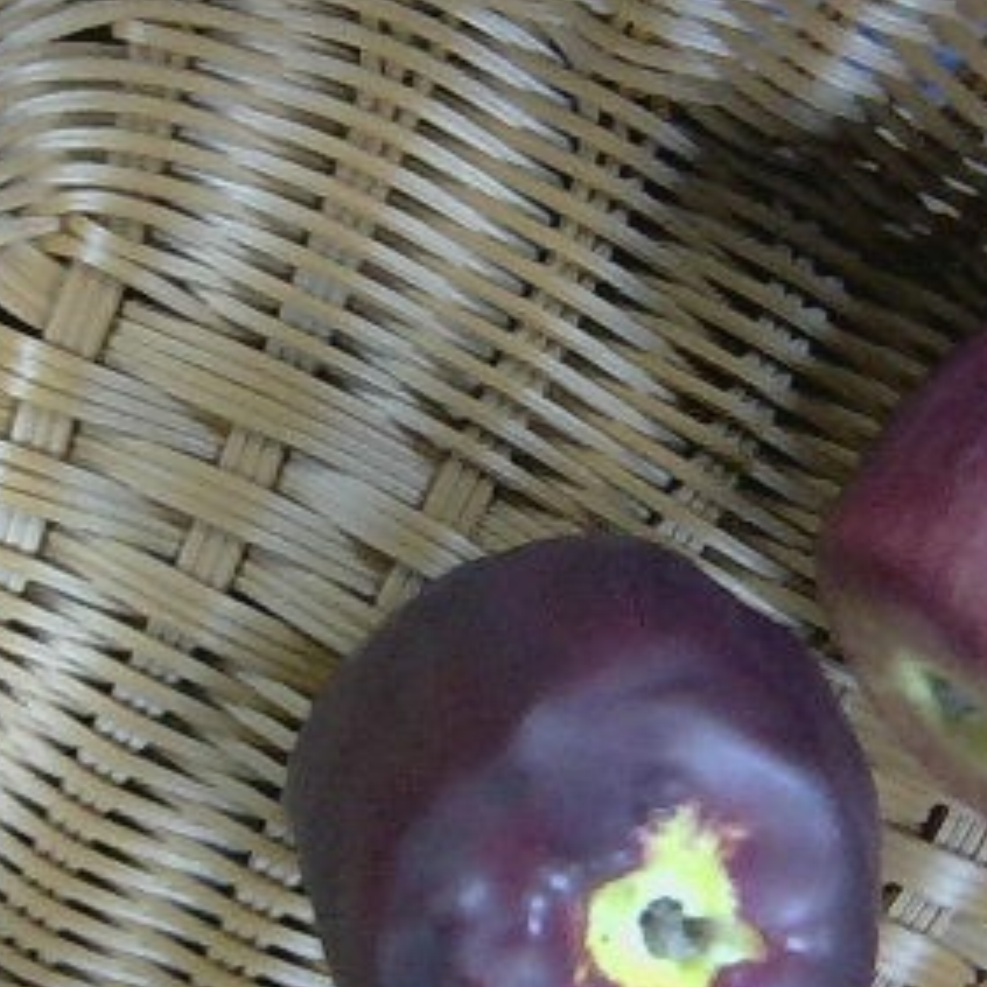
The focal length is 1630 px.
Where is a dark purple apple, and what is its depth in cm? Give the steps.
Location: (586, 796)
Edges: (323, 942), (861, 762)
Span in the image = sqrt((861 - 323)**2 + (942 - 762)**2) = 567 px
Physical span ~ 6.7 cm
Depth = focal length * physical span / span in the image = 1630 * 6.7 / 567 = 19.3 cm
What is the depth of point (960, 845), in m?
0.263
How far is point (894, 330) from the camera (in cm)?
25.2
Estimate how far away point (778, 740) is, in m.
0.180
